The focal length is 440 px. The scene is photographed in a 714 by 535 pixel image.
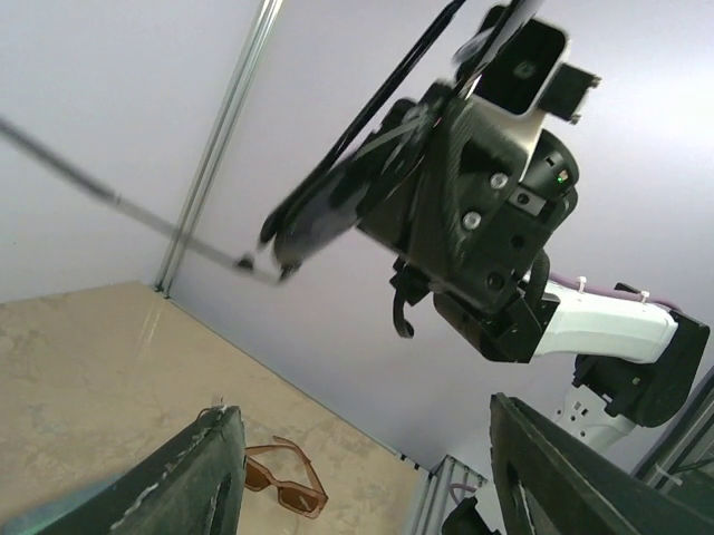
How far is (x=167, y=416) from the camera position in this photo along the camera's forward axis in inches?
24.84

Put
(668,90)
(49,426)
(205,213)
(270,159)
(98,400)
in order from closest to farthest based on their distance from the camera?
1. (49,426)
2. (98,400)
3. (668,90)
4. (270,159)
5. (205,213)

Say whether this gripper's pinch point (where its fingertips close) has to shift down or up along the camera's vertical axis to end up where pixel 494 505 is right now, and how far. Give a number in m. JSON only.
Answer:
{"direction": "down", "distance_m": 0.237}

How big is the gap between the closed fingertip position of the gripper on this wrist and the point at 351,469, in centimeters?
67.5

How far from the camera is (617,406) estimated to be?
447 mm

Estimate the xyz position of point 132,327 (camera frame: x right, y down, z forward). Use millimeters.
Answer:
(-409, 105, 782)

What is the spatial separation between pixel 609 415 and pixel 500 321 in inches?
10.29

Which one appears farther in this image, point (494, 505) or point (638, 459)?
point (638, 459)

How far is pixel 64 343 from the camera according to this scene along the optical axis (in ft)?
2.185

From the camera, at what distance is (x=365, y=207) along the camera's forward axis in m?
0.168

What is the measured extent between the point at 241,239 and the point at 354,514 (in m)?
0.578

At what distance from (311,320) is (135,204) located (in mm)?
409

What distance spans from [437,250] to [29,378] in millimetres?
640

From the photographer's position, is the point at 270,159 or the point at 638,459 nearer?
the point at 638,459

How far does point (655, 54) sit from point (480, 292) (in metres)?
0.695

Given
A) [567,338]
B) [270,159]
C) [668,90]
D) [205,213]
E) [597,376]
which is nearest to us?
[567,338]

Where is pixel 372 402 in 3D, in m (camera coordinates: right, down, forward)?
(0.027, 0.270, 0.879)

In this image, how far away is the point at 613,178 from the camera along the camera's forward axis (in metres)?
0.693

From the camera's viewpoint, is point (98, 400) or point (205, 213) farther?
point (205, 213)

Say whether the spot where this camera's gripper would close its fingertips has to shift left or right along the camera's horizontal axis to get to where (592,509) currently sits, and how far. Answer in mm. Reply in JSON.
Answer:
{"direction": "right", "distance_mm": 28}

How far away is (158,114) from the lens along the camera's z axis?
76.8cm

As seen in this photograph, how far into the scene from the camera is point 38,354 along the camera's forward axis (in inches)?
24.49

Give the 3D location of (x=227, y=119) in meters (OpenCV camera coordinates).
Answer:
(-0.273, -0.310, 0.901)

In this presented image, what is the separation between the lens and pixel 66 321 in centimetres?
71.4

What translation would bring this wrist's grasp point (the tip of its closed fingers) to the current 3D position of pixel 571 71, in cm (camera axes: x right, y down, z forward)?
(9.7, -12.5, 10.5)

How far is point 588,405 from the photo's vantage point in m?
0.474

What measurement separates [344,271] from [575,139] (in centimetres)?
46.8
